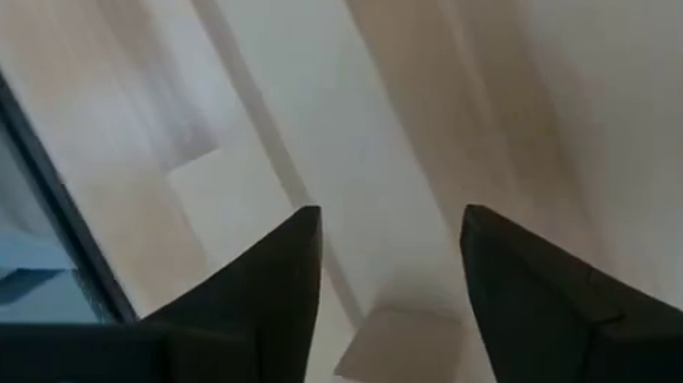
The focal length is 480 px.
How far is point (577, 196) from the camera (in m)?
0.113
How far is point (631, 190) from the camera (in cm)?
10.7
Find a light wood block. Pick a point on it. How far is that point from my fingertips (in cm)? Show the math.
Where the fingertips would meet: pixel (393, 225), depth ≈ 10.9 cm
Light wood block: pixel (397, 350), depth ≈ 13.5 cm
Ahead = object depth − fingertip depth = 13.5 − 10.9 = 2.6 cm
Right of the fingertips ≈ 0.4 cm
Down from the fingertips ≈ 4.0 cm
Total distance = √(ahead² + right² + down²) = √(2.6² + 0.4² + 4.0²) = 4.8 cm
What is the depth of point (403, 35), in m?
0.118
